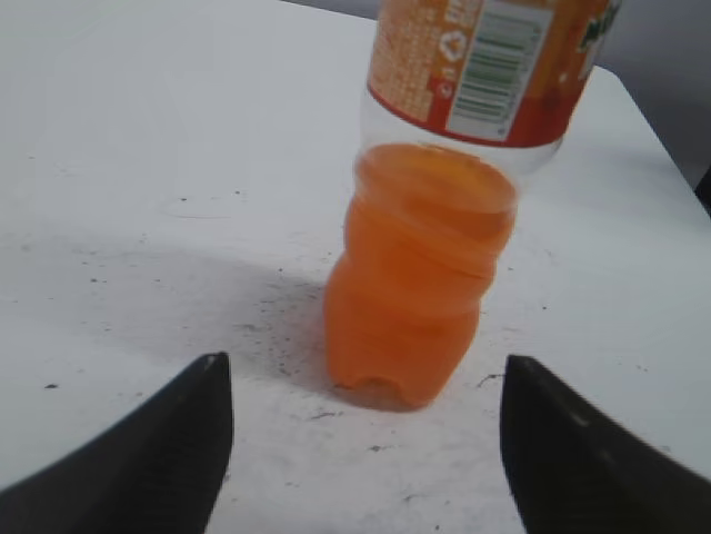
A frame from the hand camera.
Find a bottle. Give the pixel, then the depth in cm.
x=428, y=268, 17 centimeters

